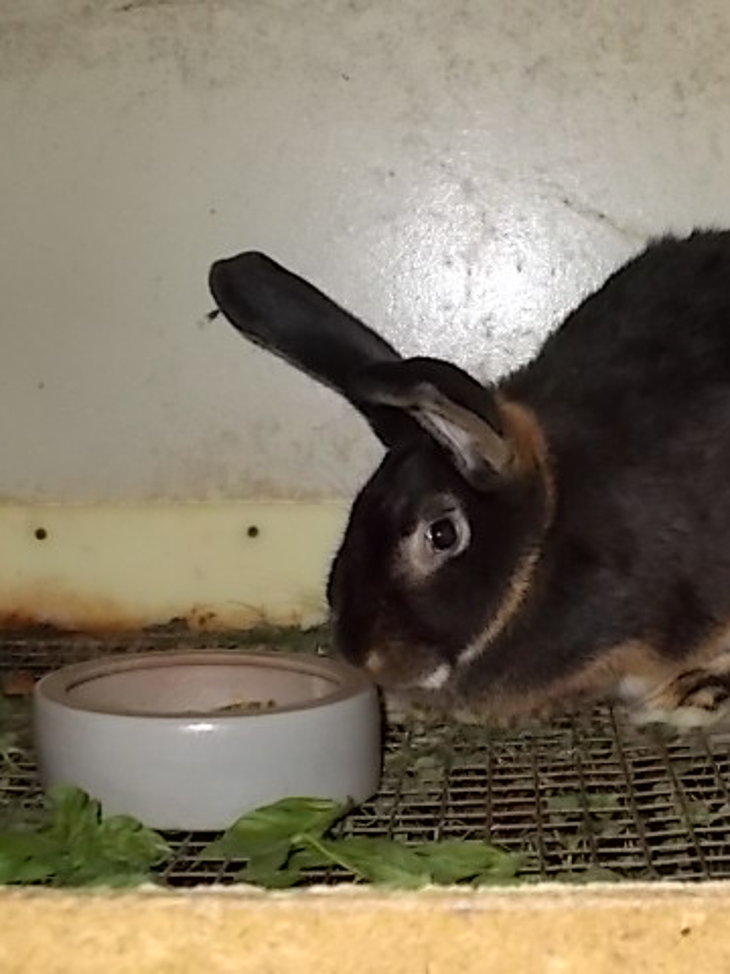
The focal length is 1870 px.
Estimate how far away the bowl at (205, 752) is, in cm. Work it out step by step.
Endpoints: (33, 739), (381, 739)
True size ≈ 14.7 cm
Size in pixels = 381 − 33 = 348 px
Distance = focal length × true size / size in pixels = 1870 × 14.7 / 348 = 79.0 cm
